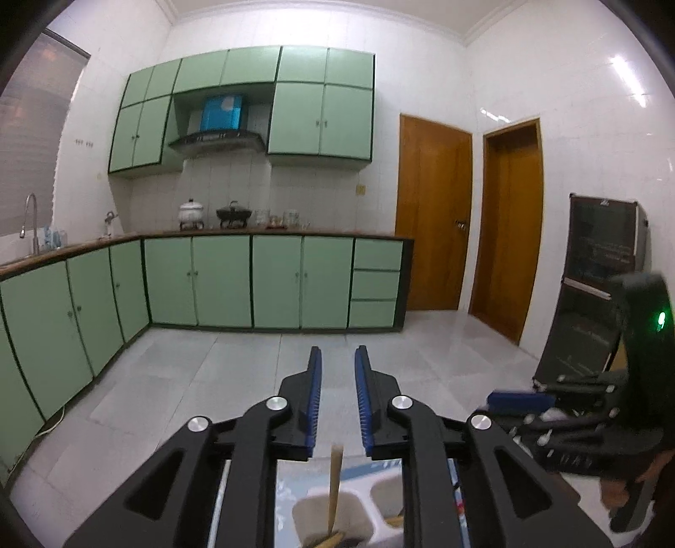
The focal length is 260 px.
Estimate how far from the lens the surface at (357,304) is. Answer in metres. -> 1.98 m.
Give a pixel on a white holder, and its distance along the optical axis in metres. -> (363,502), 0.19 m
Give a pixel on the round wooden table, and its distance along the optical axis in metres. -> I can't see the round wooden table here.
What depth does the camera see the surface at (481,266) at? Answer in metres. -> 2.49 m or so.
